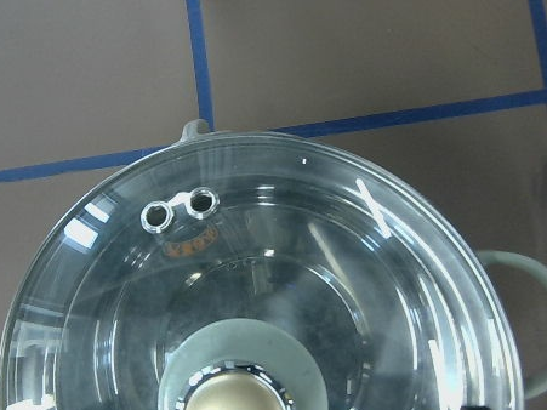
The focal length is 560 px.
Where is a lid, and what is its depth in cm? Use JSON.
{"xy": [252, 328], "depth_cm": 22.9}
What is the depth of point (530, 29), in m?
0.389
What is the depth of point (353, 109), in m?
0.397
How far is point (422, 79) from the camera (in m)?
0.394
